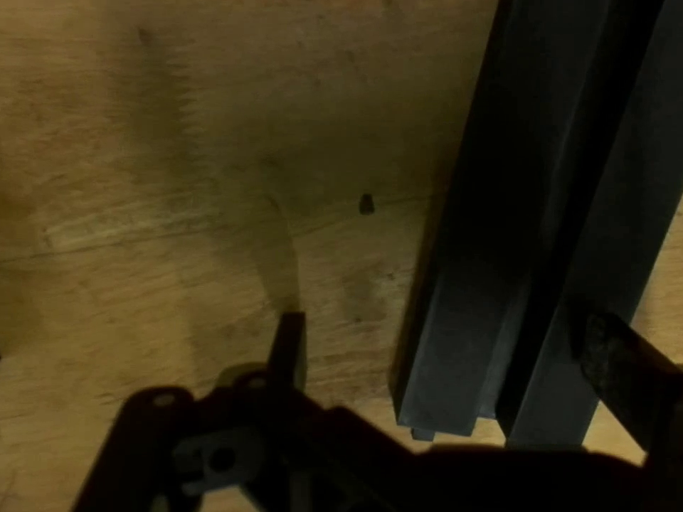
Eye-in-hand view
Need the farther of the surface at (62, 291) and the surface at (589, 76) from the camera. The surface at (62, 291).
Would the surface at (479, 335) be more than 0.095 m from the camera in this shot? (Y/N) Y.
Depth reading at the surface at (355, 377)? 0.18 m.
